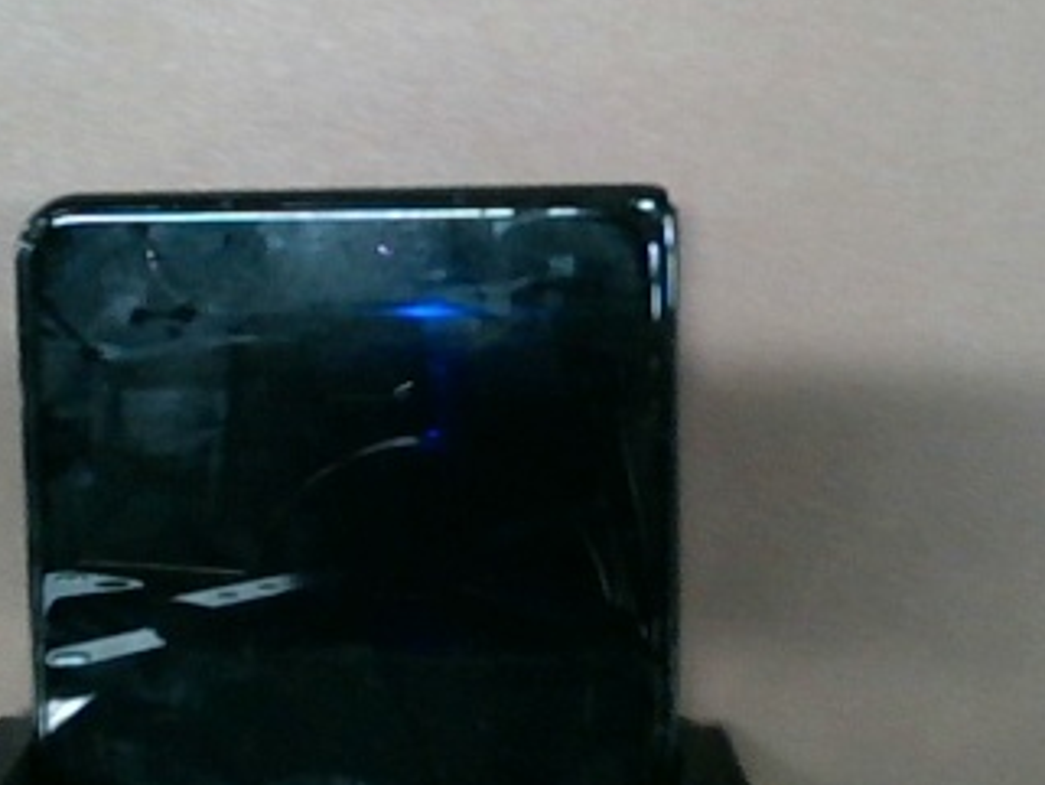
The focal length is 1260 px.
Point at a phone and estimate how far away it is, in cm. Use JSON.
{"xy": [356, 434], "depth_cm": 13.0}
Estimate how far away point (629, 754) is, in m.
0.131
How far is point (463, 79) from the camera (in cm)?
14.4
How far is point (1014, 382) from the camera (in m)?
0.145
